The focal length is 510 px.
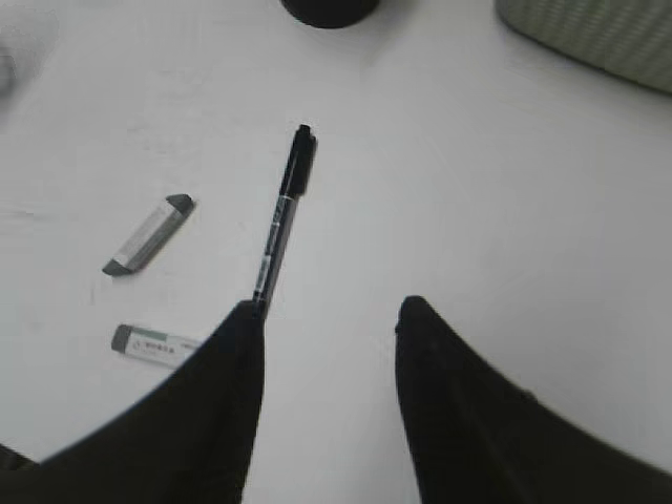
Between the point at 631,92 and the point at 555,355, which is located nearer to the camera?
the point at 555,355

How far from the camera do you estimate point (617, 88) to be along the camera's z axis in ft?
1.07

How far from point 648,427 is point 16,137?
1.316 feet

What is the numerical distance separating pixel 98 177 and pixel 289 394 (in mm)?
173

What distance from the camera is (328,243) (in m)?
0.30

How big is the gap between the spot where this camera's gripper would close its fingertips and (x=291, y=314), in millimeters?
175

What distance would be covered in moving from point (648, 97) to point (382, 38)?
171 mm

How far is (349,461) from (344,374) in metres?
0.04

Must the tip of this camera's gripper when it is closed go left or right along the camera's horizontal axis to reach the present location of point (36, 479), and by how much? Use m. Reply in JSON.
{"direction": "left", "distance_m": 0.033}

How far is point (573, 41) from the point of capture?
0.31 meters

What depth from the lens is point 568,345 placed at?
0.935ft

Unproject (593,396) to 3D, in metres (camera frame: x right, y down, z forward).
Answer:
(0.137, 0.088, 0.278)

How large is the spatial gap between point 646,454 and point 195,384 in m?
0.28

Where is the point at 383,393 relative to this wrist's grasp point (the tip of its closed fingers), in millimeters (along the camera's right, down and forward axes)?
(26, 62, 160)

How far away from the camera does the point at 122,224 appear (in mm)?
308

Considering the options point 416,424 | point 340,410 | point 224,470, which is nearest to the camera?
point 224,470

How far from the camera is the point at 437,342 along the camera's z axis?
0.314 ft

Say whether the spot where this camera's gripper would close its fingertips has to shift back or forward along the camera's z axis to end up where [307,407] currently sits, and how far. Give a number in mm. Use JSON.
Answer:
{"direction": "forward", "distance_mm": 159}

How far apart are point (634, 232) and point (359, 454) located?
201 millimetres

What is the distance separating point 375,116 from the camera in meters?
0.32

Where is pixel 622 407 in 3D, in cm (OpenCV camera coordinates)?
(15.1, 9.3, 27.6)

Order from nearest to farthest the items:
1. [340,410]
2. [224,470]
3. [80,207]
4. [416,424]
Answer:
[224,470]
[416,424]
[340,410]
[80,207]

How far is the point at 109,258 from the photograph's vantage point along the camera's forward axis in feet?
0.99

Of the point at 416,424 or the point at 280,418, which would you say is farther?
the point at 280,418

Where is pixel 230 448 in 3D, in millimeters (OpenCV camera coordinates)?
(-18, 35, 85)

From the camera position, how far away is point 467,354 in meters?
0.09

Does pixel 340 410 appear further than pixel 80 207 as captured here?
No
